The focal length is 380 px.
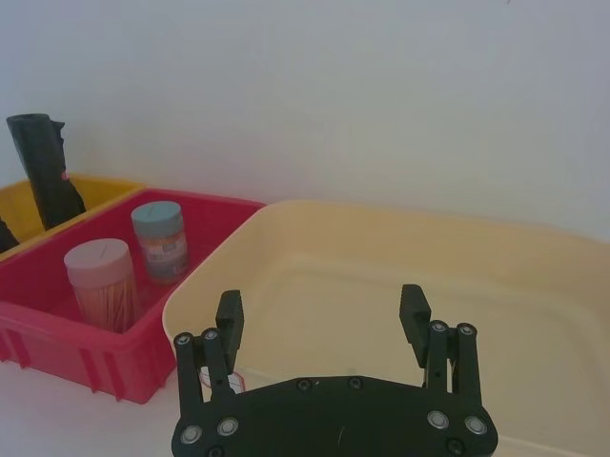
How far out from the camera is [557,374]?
0.29 meters

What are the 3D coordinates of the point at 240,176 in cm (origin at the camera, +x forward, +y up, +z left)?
(48.0, 6.6, 8.5)

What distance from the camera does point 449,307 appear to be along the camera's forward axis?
0.37 meters

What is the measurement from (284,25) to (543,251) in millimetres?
343

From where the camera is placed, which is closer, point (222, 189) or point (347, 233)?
point (347, 233)

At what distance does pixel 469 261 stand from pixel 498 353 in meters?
0.10

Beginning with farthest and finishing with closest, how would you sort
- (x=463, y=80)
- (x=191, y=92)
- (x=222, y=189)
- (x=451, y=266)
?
1. (x=222, y=189)
2. (x=191, y=92)
3. (x=451, y=266)
4. (x=463, y=80)

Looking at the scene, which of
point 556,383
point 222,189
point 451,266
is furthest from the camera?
point 222,189

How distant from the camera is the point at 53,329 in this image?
0.24 metres

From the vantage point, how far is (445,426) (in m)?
0.10

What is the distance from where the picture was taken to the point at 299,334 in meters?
0.34

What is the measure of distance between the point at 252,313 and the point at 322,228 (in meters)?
0.12

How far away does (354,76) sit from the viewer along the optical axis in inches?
15.02

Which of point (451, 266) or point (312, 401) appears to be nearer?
point (312, 401)

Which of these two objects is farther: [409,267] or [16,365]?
[409,267]

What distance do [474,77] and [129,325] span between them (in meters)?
0.38

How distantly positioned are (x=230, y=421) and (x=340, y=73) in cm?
35.7

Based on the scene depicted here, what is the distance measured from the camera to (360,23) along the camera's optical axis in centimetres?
35.9

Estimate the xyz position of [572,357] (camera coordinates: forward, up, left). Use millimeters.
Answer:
(310, -108, -222)

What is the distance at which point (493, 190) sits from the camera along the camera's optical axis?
0.39 metres

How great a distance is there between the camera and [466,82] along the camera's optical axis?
0.35m

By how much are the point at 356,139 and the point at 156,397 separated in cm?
30.8

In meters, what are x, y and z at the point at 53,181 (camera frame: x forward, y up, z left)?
(0.448, 0.057, 0.306)
